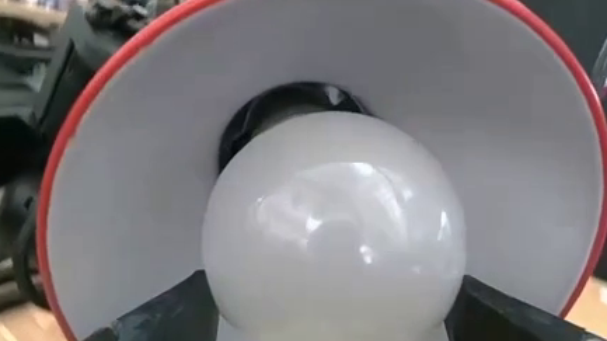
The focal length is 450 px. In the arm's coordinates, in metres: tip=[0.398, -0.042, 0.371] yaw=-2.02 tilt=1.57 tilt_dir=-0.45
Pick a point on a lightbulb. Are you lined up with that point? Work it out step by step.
Lightbulb: pixel (330, 243)
Where the gripper would land if lowered straight down: (333, 292)
Offset right in the image ≈ -0.007 m
Offset up in the image ≈ -0.018 m (measured parallel to the ground, though from here the point appears above the landing spot)
Image right, in the arm's axes = (cos(yaw), sin(yaw)) = (cos(-2.02), sin(-2.02)) = (-0.434, -0.901)
Image up, in the arm's axes = (-sin(yaw), cos(yaw)) = (0.901, -0.434)
Move = offset right × image right + offset up × image up = -0.007 × (-0.434, -0.901) + (-0.018) × (0.901, -0.434) = (-0.013, 0.014) m
Target = tip + move = (0.398, -0.042) + (-0.013, 0.014) = (0.385, -0.028) m
Length of the move = √((-0.013)² + 0.014²) = 0.019 m
Lined up (within 0.02 m)? 0.019 < 0.02, so yes
